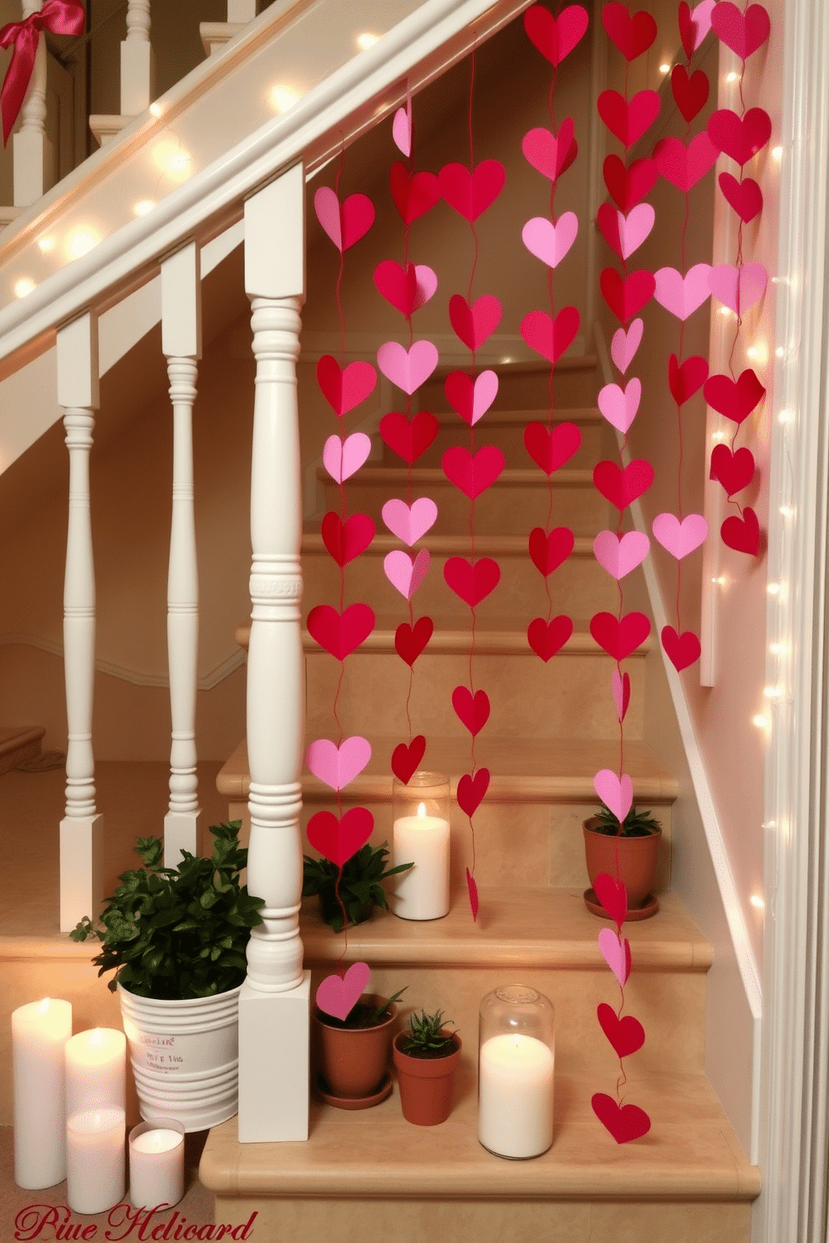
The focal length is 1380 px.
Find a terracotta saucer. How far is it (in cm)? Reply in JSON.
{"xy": [632, 912], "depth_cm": 220.4}
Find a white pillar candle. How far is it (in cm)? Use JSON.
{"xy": [38, 1089], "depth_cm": 207.6}
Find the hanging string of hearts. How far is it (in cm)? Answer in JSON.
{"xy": [475, 464], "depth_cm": 200.1}
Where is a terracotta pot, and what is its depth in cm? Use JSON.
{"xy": [356, 1053], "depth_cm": 201.2}
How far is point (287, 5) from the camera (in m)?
2.57
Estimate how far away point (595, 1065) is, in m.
2.16
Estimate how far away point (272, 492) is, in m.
1.95
